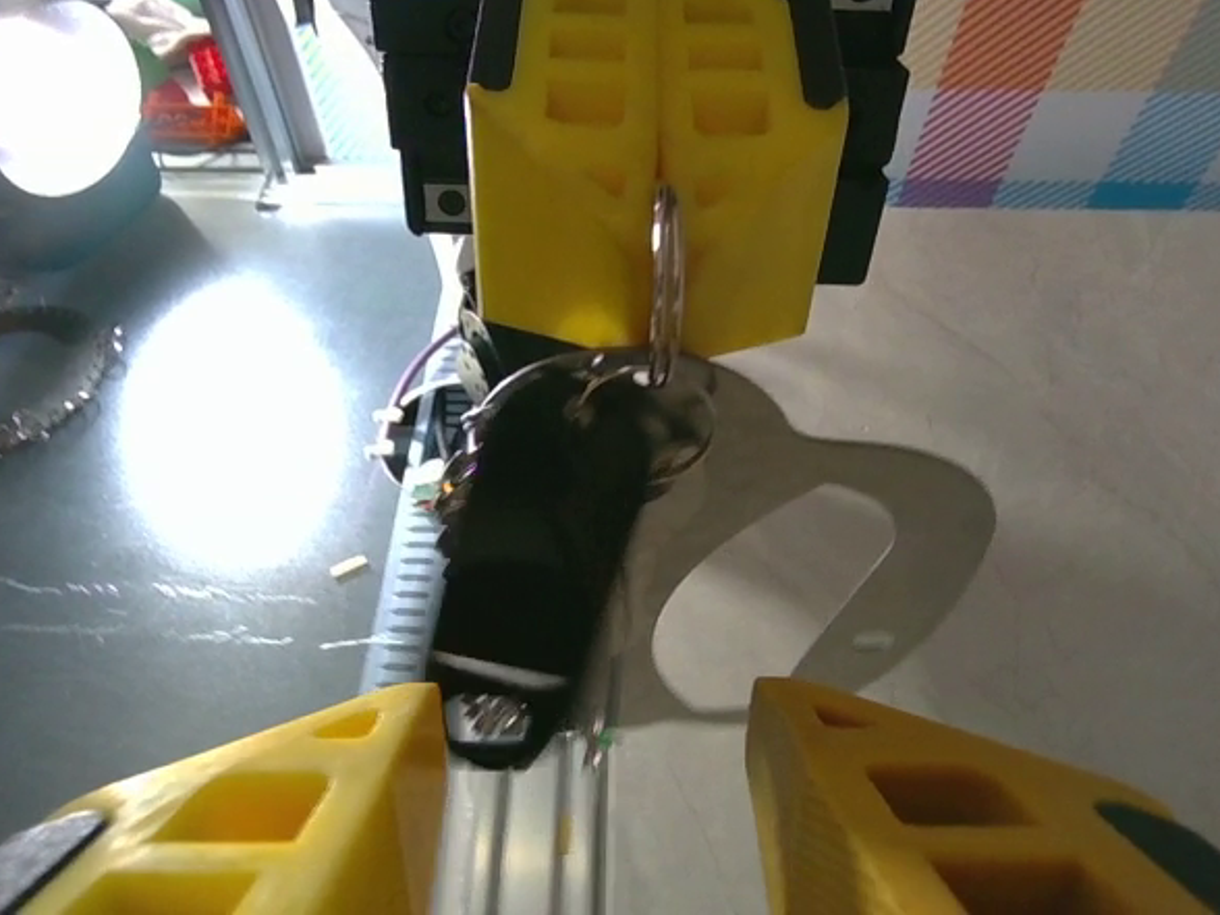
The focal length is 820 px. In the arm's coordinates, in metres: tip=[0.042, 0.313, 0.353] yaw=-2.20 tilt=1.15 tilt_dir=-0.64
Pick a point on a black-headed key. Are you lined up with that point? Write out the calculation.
Black-headed key: at (550, 542)
Spot straight below the gripper: below the picture
Error right in the picture ≈ -0.006 m
Error up in the picture ≈ 0.017 m
Picture right, in the arm's axes = (cos(yaw), sin(yaw)) = (cos(-2.20), sin(-2.20)) = (-0.589, -0.808)
Picture up, in the arm's axes = (-sin(yaw), cos(yaw)) = (0.808, -0.589)
Move = error right × picture right + error up × picture up = -0.006 × (-0.589, -0.808) + 0.017 × (0.808, -0.589) = (0.017, -0.005) m
New position = tip + move = (0.042, 0.313) + (0.017, -0.005) = (0.059, 0.308) m
Length of the move = √(0.017² + (-0.005)²) = 0.018 m
Lined up (within 0.02 m)? 0.018 < 0.02, so yes
